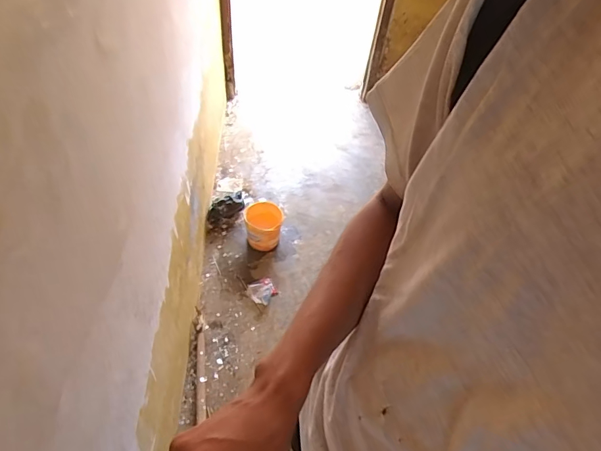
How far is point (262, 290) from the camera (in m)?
1.629
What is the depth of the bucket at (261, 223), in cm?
174.0
